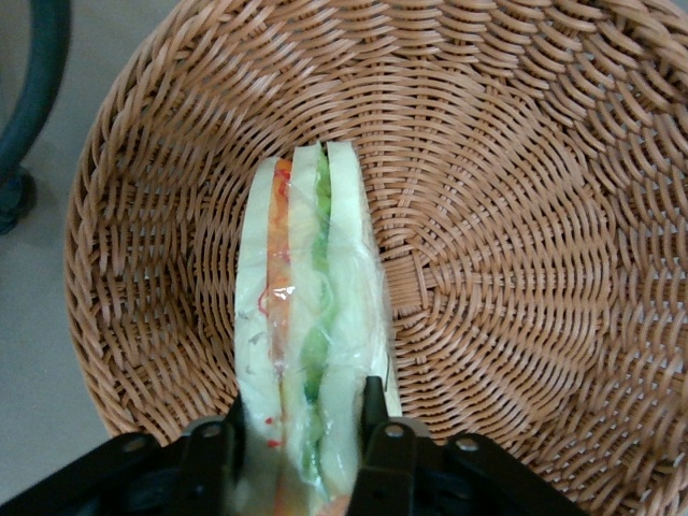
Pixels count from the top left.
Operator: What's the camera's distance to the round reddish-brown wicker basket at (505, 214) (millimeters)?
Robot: Approximately 199 millimeters.
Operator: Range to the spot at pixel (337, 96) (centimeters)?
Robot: Depth: 20 centimeters.
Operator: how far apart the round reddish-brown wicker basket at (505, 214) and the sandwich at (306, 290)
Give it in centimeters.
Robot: The distance is about 11 centimeters.
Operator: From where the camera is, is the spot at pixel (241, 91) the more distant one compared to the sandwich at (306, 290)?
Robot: Yes
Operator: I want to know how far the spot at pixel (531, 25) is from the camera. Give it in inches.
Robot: I'd estimate 7 inches.
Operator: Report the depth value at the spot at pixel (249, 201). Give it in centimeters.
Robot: About 16 centimeters.
